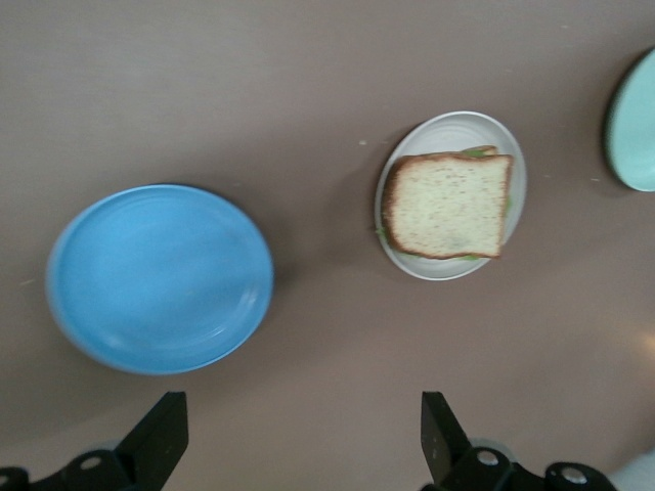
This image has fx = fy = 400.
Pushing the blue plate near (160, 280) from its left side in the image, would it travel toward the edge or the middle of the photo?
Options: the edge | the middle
the middle

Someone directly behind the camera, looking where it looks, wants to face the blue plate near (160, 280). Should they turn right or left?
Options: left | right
left

